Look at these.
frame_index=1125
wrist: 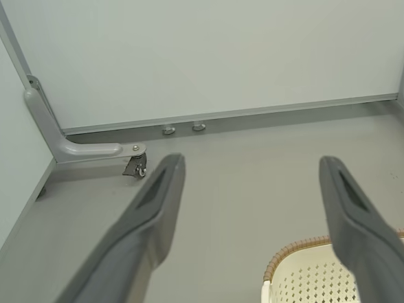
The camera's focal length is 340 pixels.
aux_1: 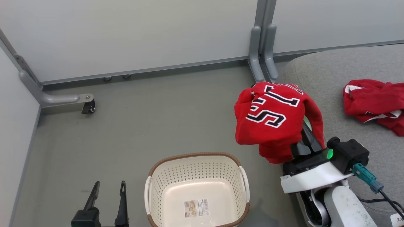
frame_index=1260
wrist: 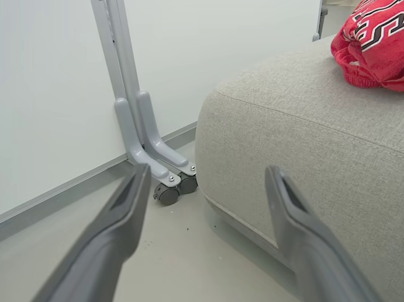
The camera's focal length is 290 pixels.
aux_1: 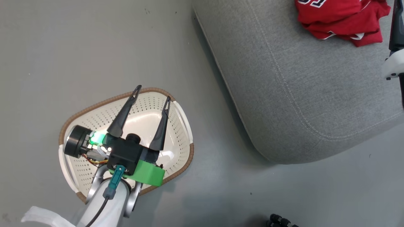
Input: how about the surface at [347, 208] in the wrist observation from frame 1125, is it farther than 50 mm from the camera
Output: yes
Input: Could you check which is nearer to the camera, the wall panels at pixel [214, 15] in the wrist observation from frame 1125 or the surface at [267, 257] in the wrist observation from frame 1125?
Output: The surface at [267, 257] in the wrist observation from frame 1125 is nearer the lens.
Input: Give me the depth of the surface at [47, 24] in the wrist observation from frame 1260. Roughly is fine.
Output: Around 571 mm.
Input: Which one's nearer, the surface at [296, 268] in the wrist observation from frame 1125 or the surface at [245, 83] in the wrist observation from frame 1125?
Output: Should be the surface at [296, 268] in the wrist observation from frame 1125.
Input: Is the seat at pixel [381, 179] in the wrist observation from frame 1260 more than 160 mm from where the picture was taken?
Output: yes
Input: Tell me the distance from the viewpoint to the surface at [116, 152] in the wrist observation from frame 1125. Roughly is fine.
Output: Its depth is about 831 mm.
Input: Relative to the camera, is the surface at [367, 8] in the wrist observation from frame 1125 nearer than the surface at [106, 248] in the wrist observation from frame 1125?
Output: no
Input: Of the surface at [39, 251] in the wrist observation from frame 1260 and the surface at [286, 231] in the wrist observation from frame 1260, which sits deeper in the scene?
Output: The surface at [39, 251] in the wrist observation from frame 1260, by depth.
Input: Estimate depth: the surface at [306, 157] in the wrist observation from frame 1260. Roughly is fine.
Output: Roughly 363 mm from the viewpoint.
